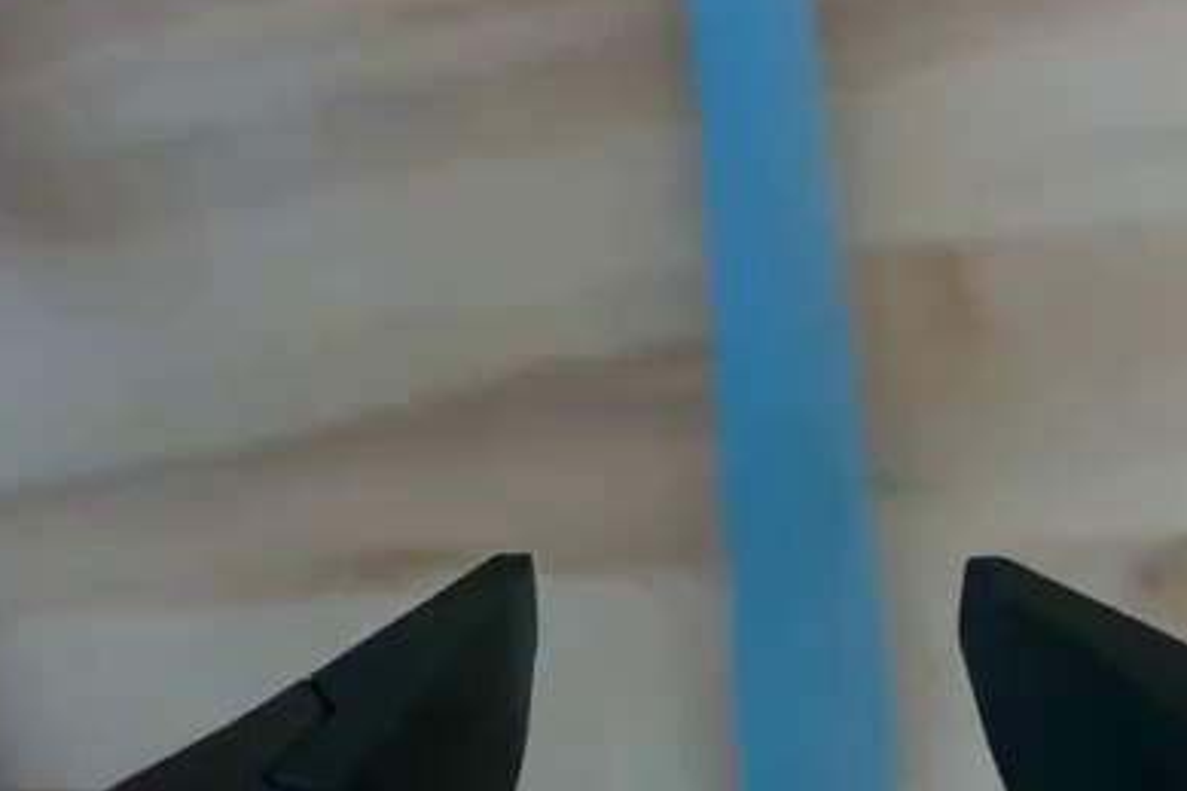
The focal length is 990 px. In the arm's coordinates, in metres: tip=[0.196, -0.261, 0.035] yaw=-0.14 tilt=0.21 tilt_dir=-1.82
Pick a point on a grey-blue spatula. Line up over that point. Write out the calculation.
Grey-blue spatula: at (782, 416)
Going straight down, the gripper lands at: (742, 465)
Gap right in the image ≈ 0.005 m
Gap up in the image ≈ 0.008 m
Image right, in the arm's axes = (cos(yaw), sin(yaw)) = (cos(-0.14), sin(-0.14)) = (0.990, -0.140)
Image up, in the arm's axes = (-sin(yaw), cos(yaw)) = (0.140, 0.990)
Move = gap right × image right + gap up × image up = 0.005 × (0.990, -0.140) + 0.008 × (0.140, 0.990) = (0.006, 0.007) m
Goal = tip + move = (0.196, -0.261) + (0.006, 0.007) = (0.202, -0.254) m
Distance to move = √(0.006² + 0.007²) = 0.009 m
Lined up already (within 0.02 m)? 0.009 < 0.02, so yes
